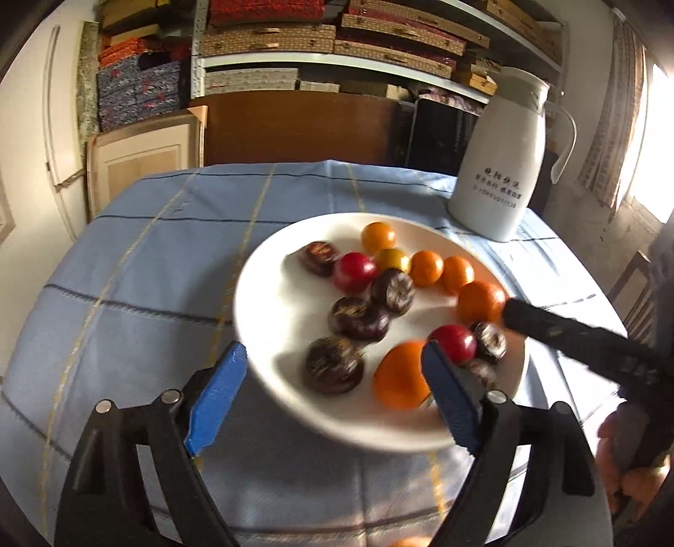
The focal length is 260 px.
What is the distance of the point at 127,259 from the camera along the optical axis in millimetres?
245

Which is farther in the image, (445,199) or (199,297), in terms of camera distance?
(445,199)

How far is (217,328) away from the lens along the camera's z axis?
0.665 feet

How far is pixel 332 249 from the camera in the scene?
25.2 cm

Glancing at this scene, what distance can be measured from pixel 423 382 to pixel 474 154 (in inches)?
14.79

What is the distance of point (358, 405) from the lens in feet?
0.51

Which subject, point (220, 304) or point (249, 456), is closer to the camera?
point (249, 456)

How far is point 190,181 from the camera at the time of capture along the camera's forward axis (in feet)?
1.37

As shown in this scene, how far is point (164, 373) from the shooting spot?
0.16 metres

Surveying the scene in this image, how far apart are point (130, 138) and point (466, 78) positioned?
4.977 ft

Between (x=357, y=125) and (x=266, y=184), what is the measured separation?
0.77 m

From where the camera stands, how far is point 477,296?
0.20 metres

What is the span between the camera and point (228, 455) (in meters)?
0.13

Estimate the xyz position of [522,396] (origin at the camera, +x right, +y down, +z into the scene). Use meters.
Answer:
(0.176, 0.112, 0.174)

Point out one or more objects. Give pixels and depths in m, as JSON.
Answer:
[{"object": "round orange mandarin", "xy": [400, 375], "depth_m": 0.141}, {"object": "white oval ceramic plate", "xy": [270, 295], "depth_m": 0.217}]

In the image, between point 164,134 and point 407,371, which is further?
point 164,134

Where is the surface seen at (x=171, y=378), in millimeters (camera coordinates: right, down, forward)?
(-125, 79, 161)

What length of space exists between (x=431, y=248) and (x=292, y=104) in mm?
942
